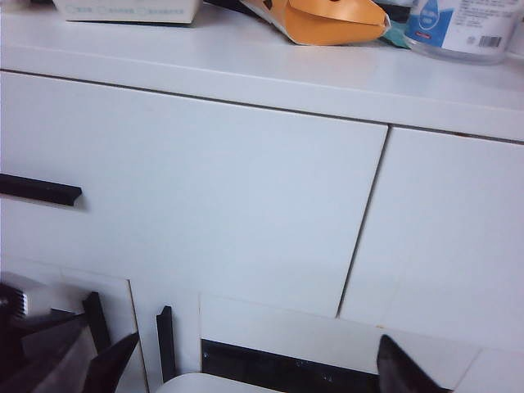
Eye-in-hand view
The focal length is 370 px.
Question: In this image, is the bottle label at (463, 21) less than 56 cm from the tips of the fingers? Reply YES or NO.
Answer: YES

